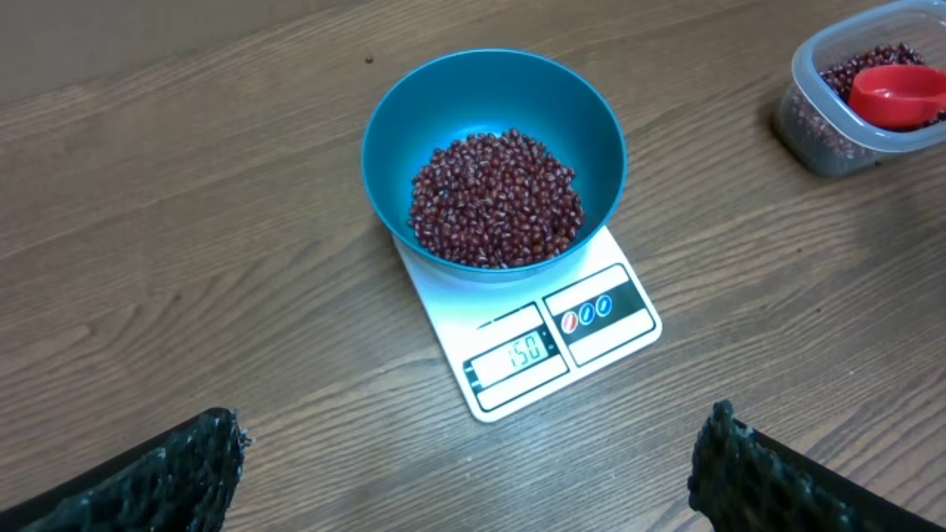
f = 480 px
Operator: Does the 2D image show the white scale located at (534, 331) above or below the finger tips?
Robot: Above
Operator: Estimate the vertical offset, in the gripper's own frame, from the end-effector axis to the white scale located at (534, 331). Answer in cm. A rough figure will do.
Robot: down: 12
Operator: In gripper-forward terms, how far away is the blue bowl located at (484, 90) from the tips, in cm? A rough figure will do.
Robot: 31
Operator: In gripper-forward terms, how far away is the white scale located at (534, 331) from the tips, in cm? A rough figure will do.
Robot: 22
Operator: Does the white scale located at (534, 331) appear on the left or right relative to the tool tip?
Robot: right
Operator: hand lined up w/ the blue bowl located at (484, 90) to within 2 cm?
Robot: No
